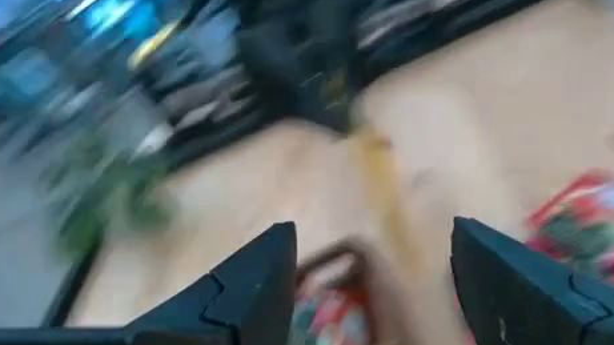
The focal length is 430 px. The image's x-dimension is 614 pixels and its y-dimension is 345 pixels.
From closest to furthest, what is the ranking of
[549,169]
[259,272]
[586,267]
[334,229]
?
[259,272] < [586,267] < [549,169] < [334,229]

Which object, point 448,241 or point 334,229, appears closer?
point 448,241

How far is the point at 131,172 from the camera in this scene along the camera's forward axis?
1.907 ft

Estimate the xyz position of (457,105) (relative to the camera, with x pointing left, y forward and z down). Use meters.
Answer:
(-0.161, 0.451, -0.071)

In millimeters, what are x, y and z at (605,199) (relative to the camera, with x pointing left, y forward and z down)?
(-214, 297, 19)

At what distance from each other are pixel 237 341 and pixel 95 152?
0.598 m

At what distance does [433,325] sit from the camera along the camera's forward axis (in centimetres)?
30.7

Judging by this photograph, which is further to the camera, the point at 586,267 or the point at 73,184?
the point at 73,184

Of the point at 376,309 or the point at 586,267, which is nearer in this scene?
the point at 586,267

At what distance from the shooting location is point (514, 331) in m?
0.075

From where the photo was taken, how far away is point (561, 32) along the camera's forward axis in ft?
1.457

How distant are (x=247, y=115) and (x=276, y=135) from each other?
0.241 ft

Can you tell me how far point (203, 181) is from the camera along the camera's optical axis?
621mm

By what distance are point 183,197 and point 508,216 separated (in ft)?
1.439

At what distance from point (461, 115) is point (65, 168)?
1.638 ft

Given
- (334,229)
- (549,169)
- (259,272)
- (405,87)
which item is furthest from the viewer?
(405,87)

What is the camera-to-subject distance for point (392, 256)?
0.366m

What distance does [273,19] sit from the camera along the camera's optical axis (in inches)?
9.03

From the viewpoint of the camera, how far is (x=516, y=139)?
14.98 inches

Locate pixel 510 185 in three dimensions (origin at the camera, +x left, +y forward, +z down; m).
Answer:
(-0.170, 0.351, 0.011)

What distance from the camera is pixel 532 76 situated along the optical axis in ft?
1.384

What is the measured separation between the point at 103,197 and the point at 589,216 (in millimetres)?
522
